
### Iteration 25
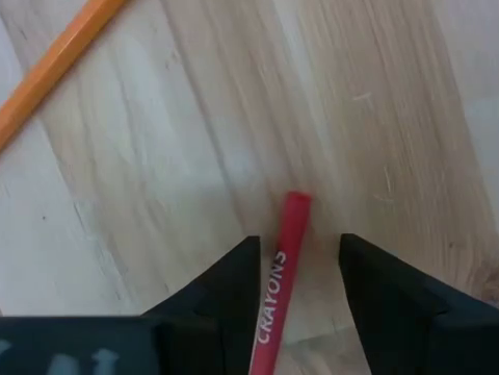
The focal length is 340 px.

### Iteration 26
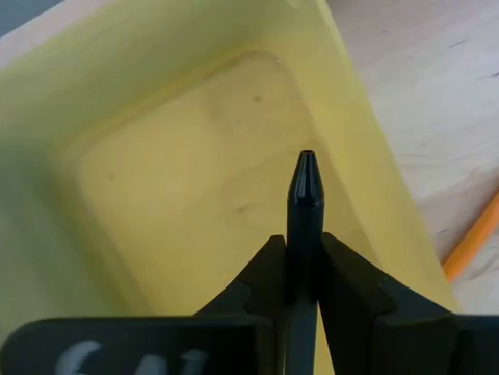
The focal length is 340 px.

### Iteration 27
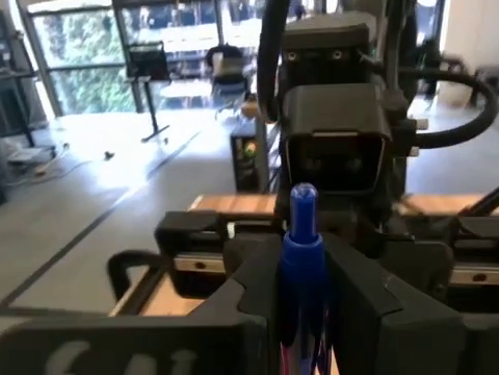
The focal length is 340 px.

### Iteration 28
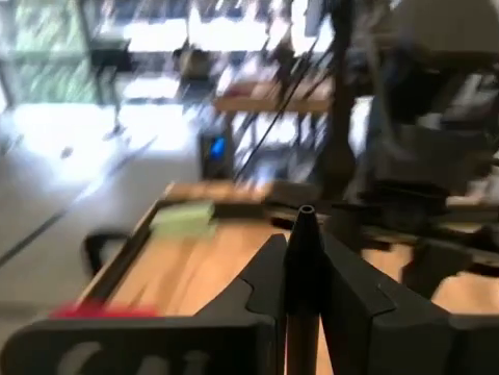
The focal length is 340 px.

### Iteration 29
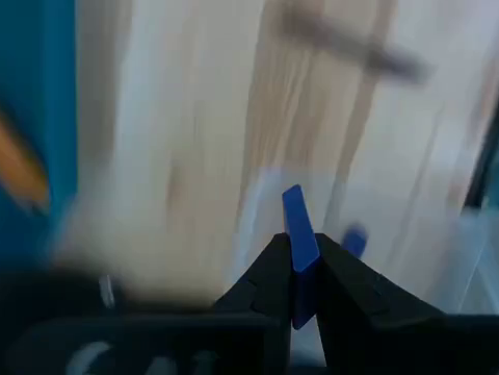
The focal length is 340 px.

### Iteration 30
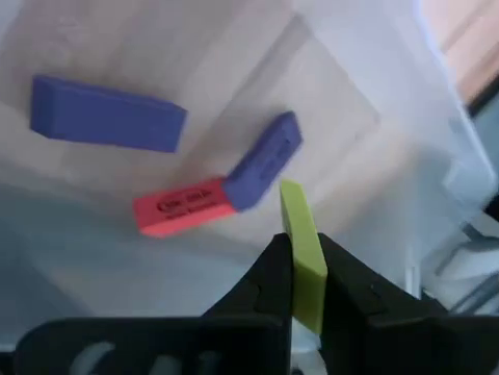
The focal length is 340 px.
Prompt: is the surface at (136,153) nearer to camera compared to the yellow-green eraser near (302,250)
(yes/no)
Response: No.

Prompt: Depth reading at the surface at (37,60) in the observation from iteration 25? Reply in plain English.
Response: Along the camera's viewing axis, the surface at (37,60) in the observation from iteration 25 is 4.5 inches out.

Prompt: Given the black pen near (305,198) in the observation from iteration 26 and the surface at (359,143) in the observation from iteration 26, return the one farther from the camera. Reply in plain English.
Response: Comparing the black pen near (305,198) in the observation from iteration 26 with the surface at (359,143) in the observation from iteration 26, the object at greater depth is the surface at (359,143) in the observation from iteration 26.

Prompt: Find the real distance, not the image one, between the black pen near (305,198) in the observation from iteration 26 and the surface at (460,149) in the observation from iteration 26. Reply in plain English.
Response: The distance of the black pen near (305,198) in the observation from iteration 26 from the surface at (460,149) in the observation from iteration 26 is about 3.5 inches.

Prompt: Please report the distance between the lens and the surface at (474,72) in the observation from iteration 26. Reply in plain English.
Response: The estimated depth of the surface at (474,72) in the observation from iteration 26 from the camera is 5.0 inches.

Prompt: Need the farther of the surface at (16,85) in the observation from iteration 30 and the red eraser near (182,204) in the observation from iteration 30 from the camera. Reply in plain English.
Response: Between the surface at (16,85) in the observation from iteration 30 and the red eraser near (182,204) in the observation from iteration 30, the greater distance from the camera belongs to the red eraser near (182,204) in the observation from iteration 30.

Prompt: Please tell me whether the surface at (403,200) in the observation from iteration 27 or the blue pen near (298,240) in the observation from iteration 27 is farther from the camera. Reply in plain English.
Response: Ranking the surface at (403,200) in the observation from iteration 27 and the blue pen near (298,240) in the observation from iteration 27 by depth, the farther comes out as the surface at (403,200) in the observation from iteration 27.

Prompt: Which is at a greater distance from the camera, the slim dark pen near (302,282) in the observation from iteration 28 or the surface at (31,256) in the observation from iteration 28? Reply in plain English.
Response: Of the two, the slim dark pen near (302,282) in the observation from iteration 28 and the surface at (31,256) in the observation from iteration 28, the farther is the surface at (31,256) in the observation from iteration 28.

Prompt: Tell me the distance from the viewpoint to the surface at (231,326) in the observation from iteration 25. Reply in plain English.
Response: The camera is separated from the surface at (231,326) in the observation from iteration 25 by 2.5 inches.

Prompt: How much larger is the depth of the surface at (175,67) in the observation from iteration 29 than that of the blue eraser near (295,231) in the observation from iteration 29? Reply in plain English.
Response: Behind the blue eraser near (295,231) in the observation from iteration 29, at a greater camera distance, sits the surface at (175,67) in the observation from iteration 29, by 5.8 inches.

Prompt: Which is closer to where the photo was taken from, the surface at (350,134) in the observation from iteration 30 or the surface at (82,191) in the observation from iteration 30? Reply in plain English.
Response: Looking at the surface at (350,134) in the observation from iteration 30 and the surface at (82,191) in the observation from iteration 30, what sits nearer the lens is the surface at (82,191) in the observation from iteration 30.

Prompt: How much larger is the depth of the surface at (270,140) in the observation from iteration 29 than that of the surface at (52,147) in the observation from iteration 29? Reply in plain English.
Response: Subtracting the depth of the surface at (52,147) in the observation from iteration 29 from that of the surface at (270,140) in the observation from iteration 29 gives 2.0 inches.

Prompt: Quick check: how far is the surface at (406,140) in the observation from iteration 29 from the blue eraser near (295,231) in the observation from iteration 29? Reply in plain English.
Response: The segment joining the surface at (406,140) in the observation from iteration 29 and the blue eraser near (295,231) in the observation from iteration 29 has a length of 9.3 inches.

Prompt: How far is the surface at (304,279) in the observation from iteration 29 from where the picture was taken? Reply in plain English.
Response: The camera is separated from the surface at (304,279) in the observation from iteration 29 by 3.3 inches.

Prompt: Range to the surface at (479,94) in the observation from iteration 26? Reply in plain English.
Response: The estimated depth of the surface at (479,94) in the observation from iteration 26 from the camera is 5.1 inches.

